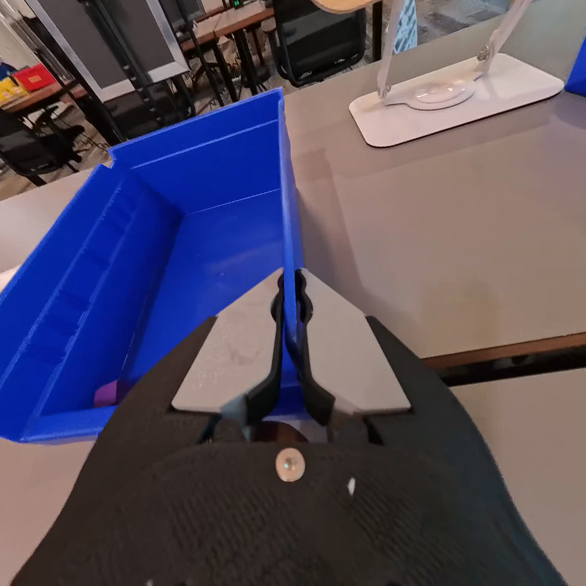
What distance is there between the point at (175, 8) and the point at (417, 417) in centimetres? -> 225.3
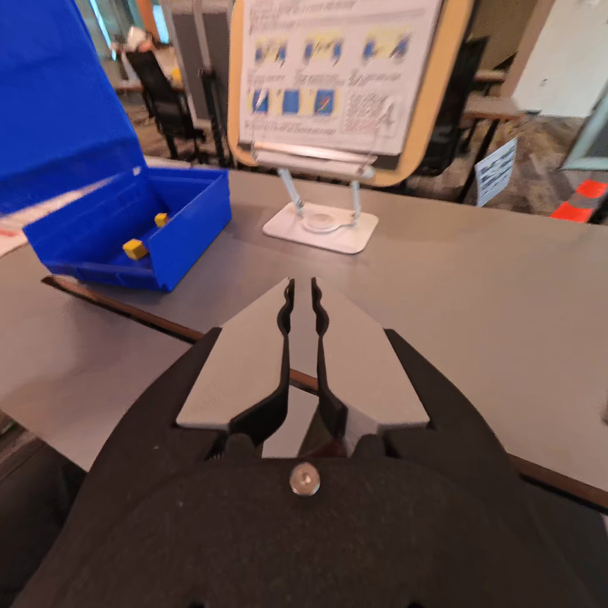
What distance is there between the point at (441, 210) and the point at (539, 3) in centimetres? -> 730.1
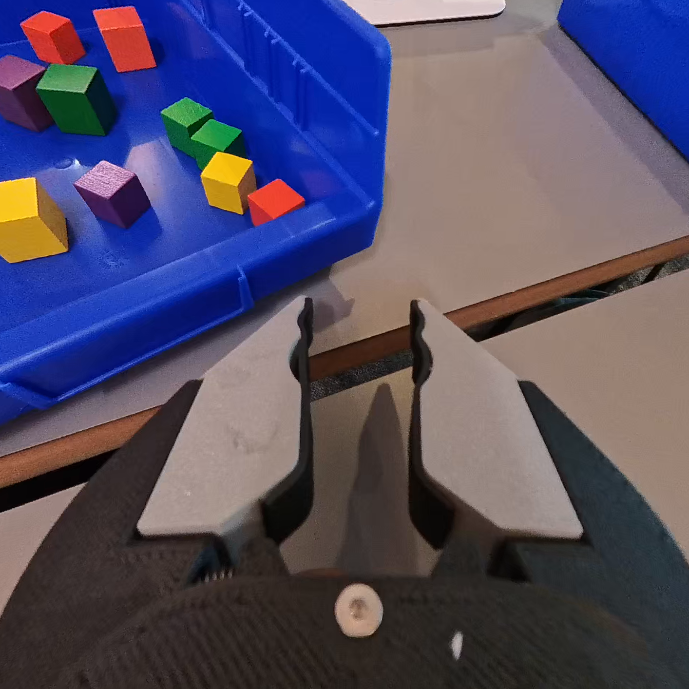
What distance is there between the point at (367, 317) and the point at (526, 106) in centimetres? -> 22.7
